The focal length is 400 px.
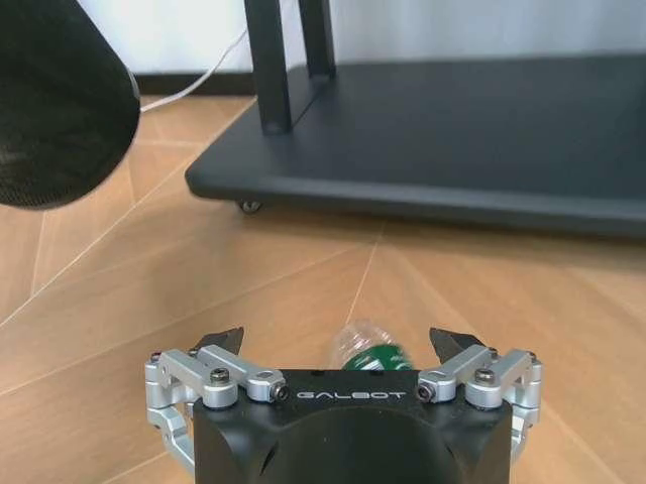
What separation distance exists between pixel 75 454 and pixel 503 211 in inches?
17.16

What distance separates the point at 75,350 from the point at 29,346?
0.192 feet

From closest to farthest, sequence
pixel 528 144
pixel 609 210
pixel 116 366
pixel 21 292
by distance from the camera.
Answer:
pixel 609 210
pixel 116 366
pixel 528 144
pixel 21 292

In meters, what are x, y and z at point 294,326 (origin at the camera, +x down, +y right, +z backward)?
(0.082, -0.024, -0.400)

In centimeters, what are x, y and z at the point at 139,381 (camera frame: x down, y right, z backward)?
(13.0, -16.9, -37.5)

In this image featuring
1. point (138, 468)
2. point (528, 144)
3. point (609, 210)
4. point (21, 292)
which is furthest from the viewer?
point (21, 292)

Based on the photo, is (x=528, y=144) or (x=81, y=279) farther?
(x=81, y=279)

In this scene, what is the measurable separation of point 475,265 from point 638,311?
5.76 inches

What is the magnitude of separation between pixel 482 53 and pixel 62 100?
2.192 feet

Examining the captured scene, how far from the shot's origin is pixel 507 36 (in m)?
0.666

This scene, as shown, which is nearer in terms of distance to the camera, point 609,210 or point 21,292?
point 609,210

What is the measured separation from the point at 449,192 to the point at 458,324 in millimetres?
131

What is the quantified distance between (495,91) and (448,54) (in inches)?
7.97

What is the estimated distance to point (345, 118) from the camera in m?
0.555

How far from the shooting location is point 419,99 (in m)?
0.573

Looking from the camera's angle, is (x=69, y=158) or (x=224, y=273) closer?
(x=69, y=158)

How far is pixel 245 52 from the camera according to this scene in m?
0.866

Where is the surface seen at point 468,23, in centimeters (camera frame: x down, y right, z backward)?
(-38.3, 26.0, -67.5)

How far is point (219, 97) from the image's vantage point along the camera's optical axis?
3.095ft

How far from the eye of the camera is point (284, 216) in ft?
1.796

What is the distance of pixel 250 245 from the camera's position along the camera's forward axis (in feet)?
1.668

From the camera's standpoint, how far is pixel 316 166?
1.532 feet

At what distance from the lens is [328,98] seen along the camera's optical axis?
61.7 cm
